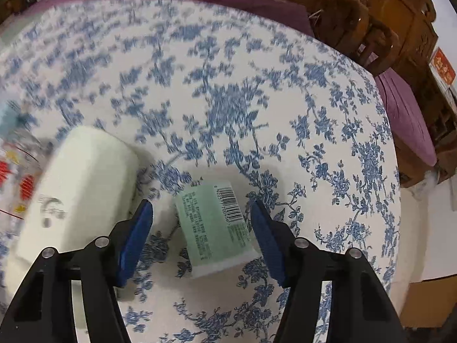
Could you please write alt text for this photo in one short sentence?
A black gripper reaches toward a small item on a patterned tablecloth.

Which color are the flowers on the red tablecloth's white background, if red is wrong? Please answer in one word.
Blue

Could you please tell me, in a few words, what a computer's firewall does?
Filters network traffic

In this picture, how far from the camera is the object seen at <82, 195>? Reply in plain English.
3.9 in.

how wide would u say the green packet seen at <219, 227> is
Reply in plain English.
Just about 1.6 in.

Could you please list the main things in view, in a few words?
Gripper, green packet, white object, floral tablecloth, chairs

